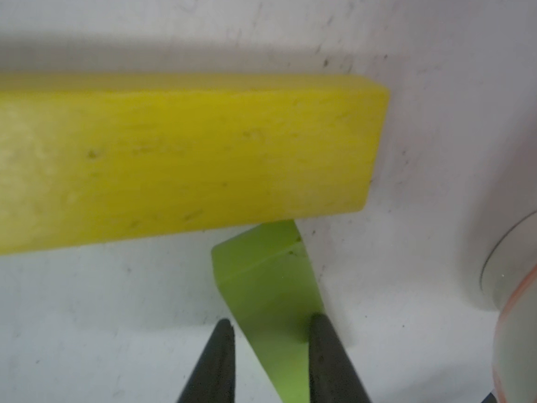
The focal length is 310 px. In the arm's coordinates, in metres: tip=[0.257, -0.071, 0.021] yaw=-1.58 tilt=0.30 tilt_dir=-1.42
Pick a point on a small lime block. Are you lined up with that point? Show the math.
Small lime block: pixel (261, 269)
Going straight down, the gripper lands at: (264, 339)
Gap right in the picture ~ -0.003 m
Gap up in the picture ~ 0.029 m
Picture right, in the arm's axes = (cos(yaw), sin(yaw)) = (cos(-1.58), sin(-1.58)) = (-0.009, -1.000)
Picture up, in the arm's axes = (-sin(yaw), cos(yaw)) = (1.000, -0.009)
Move = gap right * picture right + gap up * picture up = -0.003 * (-0.009, -1.000) + 0.029 * (1.000, -0.009) = (0.029, 0.003) m
New position = tip + move = (0.257, -0.071) + (0.029, 0.003) = (0.286, -0.068) m
Length of the move = sqrt(0.029**2 + 0.003**2) = 0.029 m
Lined up (within 0.02 m)? 0.029 >= 0.02, so no
